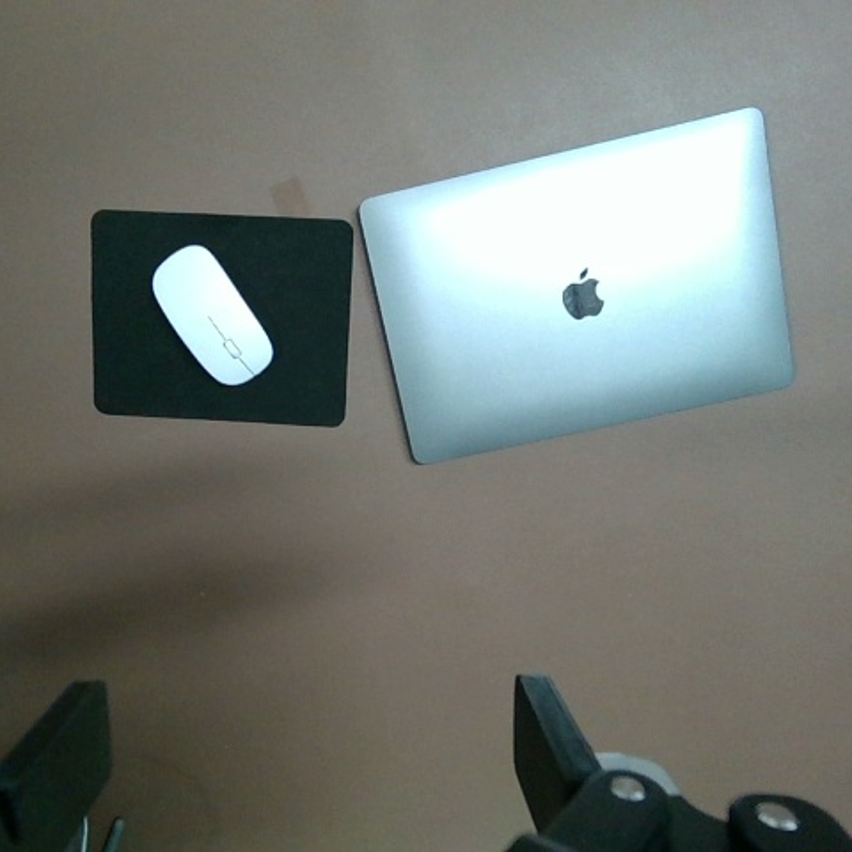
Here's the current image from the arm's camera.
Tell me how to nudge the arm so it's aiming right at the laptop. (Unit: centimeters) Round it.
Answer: right 18 cm, up 14 cm
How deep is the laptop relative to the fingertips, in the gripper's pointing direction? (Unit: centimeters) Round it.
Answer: 37 cm
